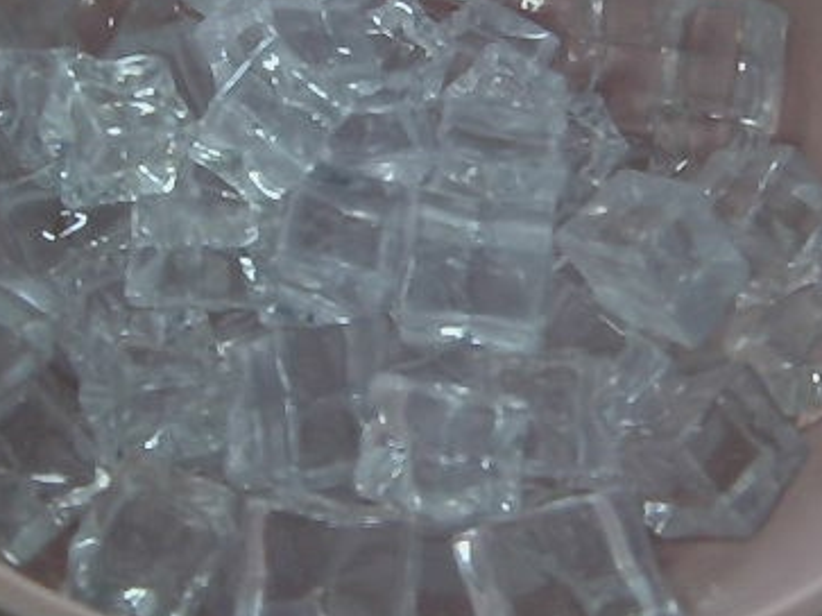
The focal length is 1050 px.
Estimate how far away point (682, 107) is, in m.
0.220
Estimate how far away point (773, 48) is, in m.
0.215
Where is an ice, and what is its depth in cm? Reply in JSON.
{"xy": [564, 585], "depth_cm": 14.8}
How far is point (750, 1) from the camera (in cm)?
21.4
